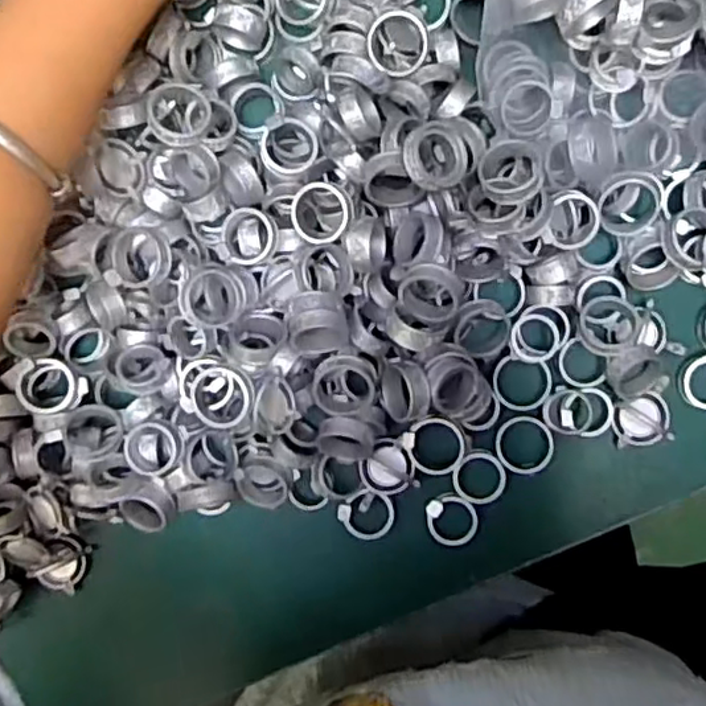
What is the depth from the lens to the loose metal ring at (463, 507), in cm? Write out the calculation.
Edges: (425, 520), (479, 520)
Real size across the view ≈ 2.6 cm
Size in the image = 479 - 425 = 54 px
Focal length ≈ 760 px
Depth = focal length * real size / size in the image = 760 * 2.6 / 54 = 36.6 cm
